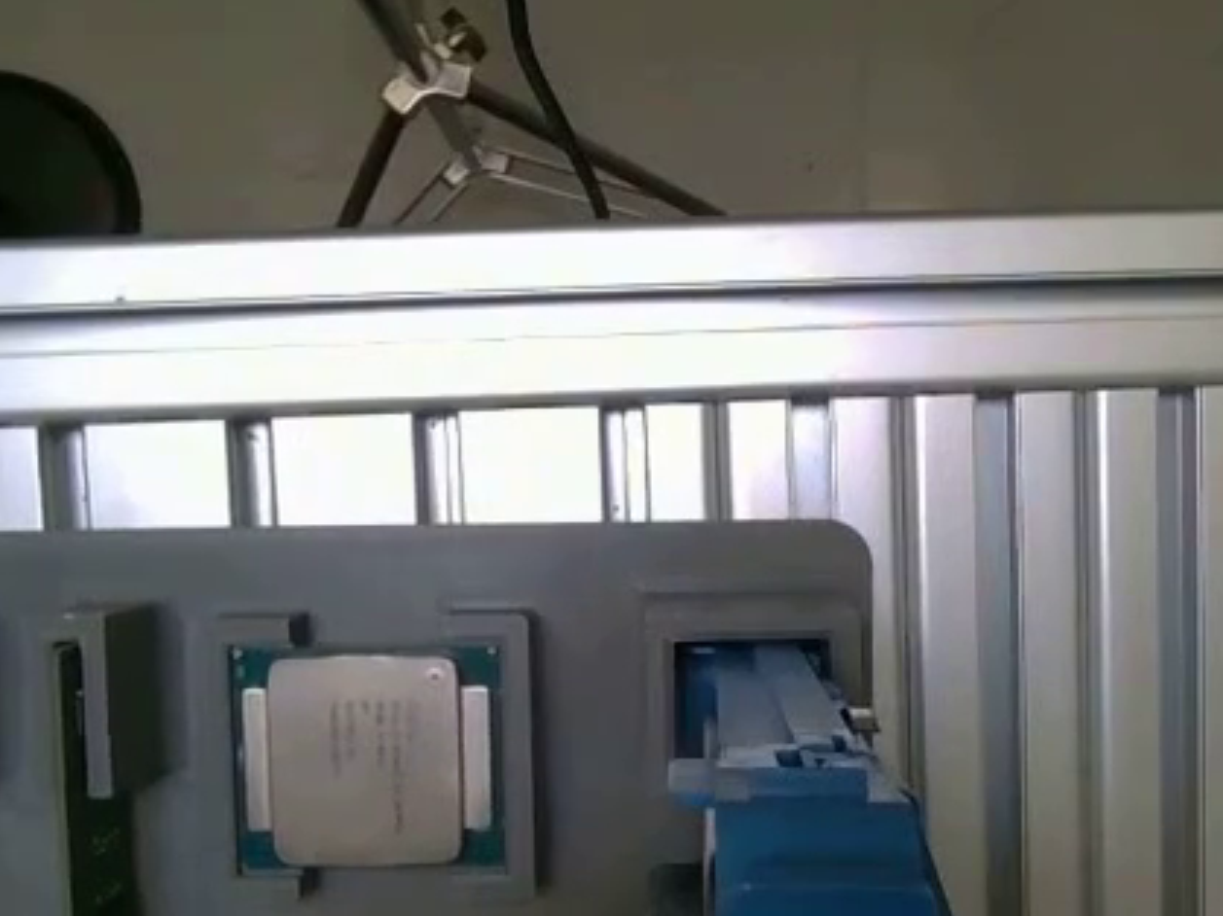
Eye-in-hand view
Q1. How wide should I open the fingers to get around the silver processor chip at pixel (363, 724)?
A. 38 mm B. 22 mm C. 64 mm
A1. A

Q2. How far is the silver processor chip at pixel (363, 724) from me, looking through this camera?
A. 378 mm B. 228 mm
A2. B

